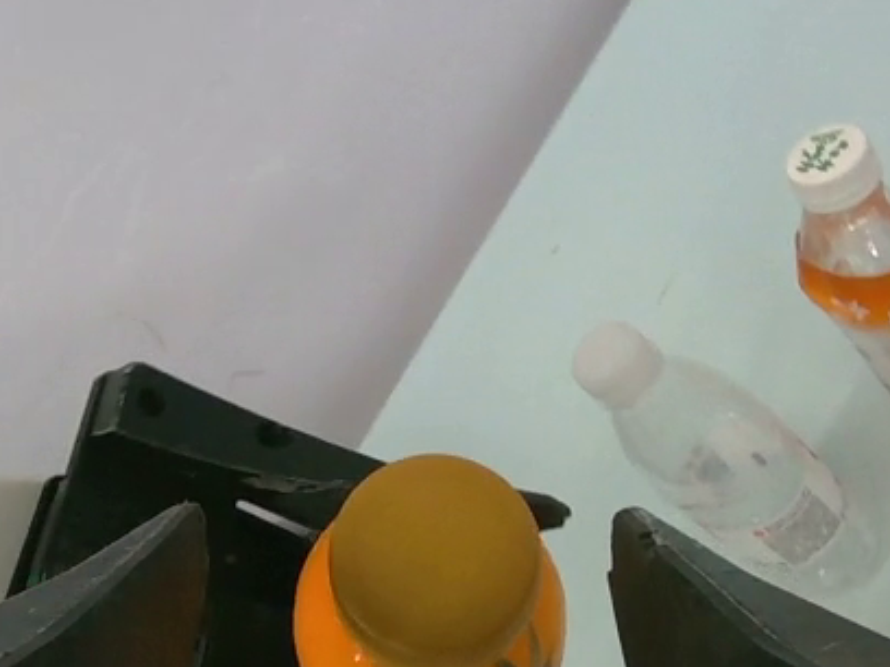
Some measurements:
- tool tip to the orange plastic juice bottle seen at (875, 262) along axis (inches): 6.9
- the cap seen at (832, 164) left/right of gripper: right
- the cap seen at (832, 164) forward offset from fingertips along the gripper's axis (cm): 18.9
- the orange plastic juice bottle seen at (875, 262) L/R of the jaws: right
